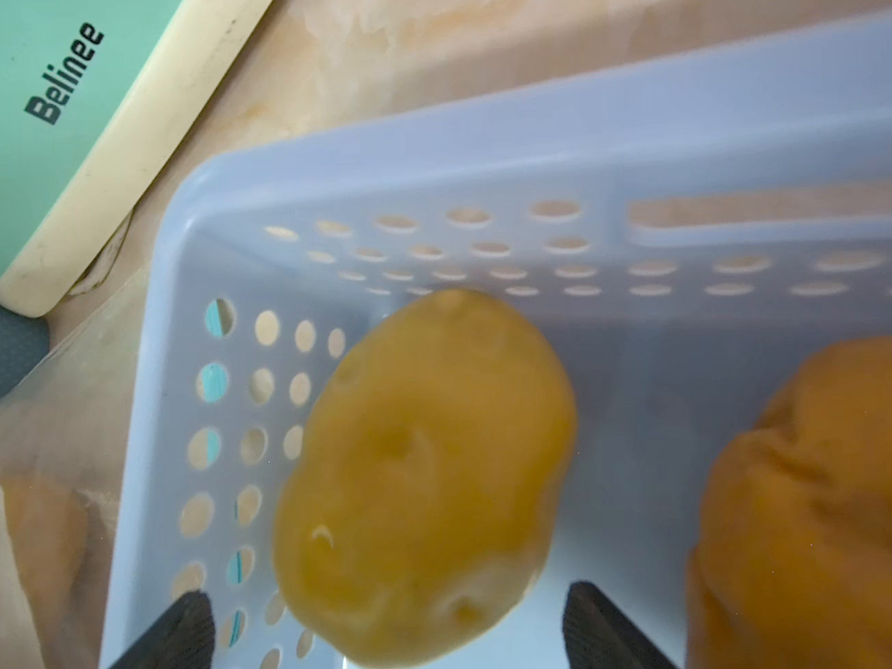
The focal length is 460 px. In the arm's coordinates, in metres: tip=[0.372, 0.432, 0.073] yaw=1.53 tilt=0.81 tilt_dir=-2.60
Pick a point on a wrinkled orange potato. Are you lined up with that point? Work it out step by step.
Wrinkled orange potato: pixel (416, 509)
Where the gripper would land if lowered vertically: (391, 615)
Gap right in the picture ~ 0.007 m
Gap up in the picture ~ 0.020 m
Picture right, in the arm's axes = (cos(yaw), sin(yaw)) = (cos(1.53), sin(1.53)) = (0.041, 0.999)
Picture up, in the arm's axes = (-sin(yaw), cos(yaw)) = (-0.999, 0.041)
Move = gap right * picture right + gap up * picture up = 0.007 * (0.041, 0.999) + 0.020 * (-0.999, 0.041) = (-0.020, 0.008) m
Target = tip + move = (0.372, 0.432) + (-0.020, 0.008) = (0.352, 0.440) m
Length of the move = sqrt((-0.020)**2 + 0.008**2) = 0.022 m
Lined up (within 0.02 m)? 0.022 >= 0.02, so no
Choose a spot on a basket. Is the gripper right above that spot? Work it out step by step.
Basket: pixel (484, 193)
Where the gripper would land if lowered vertically: (391, 615)
Gap right in the picture ~ 0.030 m
Gap up in the picture ~ 0.069 m
Picture right, in the arm's axes = (cos(yaw), sin(yaw)) = (cos(1.53), sin(1.53)) = (0.041, 0.999)
Picture up, in the arm's axes = (-sin(yaw), cos(yaw)) = (-0.999, 0.041)
Move = gap right * picture right + gap up * picture up = 0.030 * (0.041, 0.999) + 0.069 * (-0.999, 0.041) = (-0.068, 0.033) m
Target = tip + move = (0.372, 0.432) + (-0.068, 0.033) = (0.304, 0.465) m
Length of the move = sqrt((-0.068)**2 + 0.033**2) = 0.076 m
Lined up (within 0.02 m)? 0.076 >= 0.02, so no
